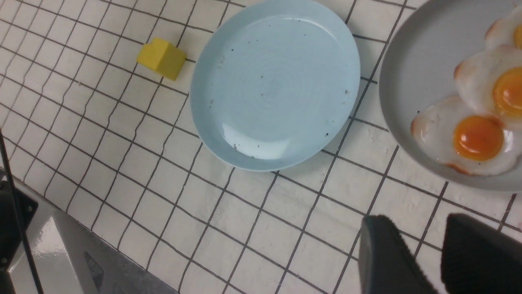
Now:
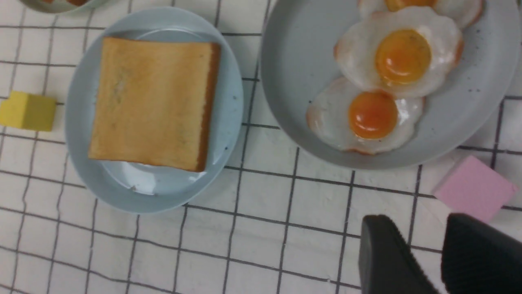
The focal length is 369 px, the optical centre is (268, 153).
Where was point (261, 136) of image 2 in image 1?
[363, 132]
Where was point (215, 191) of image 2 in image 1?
[306, 169]
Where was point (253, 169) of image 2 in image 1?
[347, 158]
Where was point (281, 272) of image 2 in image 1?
[350, 257]
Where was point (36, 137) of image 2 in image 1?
[160, 82]
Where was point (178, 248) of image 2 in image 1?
[260, 208]
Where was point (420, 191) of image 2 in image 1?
[507, 221]
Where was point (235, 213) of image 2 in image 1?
[319, 193]
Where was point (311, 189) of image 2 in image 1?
[398, 191]
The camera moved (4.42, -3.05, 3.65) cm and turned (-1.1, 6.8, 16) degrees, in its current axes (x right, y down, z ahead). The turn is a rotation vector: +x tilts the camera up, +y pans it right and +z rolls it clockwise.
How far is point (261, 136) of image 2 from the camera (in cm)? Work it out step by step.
Same point in image 1: (363, 132)
Lens distortion: small
Corrected for the turn = (363, 132) rotated by (1.1, -6.8, -16) degrees = (308, 107)
Disparity in x = 308 − 261 = 47 px
Pixels from centre = 308 − 268 = 40 px
Depth = (focal length × move right − pixels from centre × move ahead) / disparity = (369 × 4.42 − 40 × 3.65) / 47 = (1630.98 − 146) / 47 = 1484.98 / 47 = 31.6 cm
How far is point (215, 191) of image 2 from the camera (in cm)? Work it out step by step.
Same point in image 1: (306, 169)
Lens distortion: small
Corrected for the turn = (306, 169) rotated by (1.1, -6.8, -16) degrees = (265, 157)
Disparity in x = 265 − 215 = 50 px
Pixels from centre = 265 − 268 = -3 px
Depth = (focal length × move right − pixels from centre × move ahead) / disparity = (369 × 4.42 − (-3) × 3.65) / 50 = (1630.98 − (-10.95)) / 50 = 1641.93 / 50 = 32.8 cm
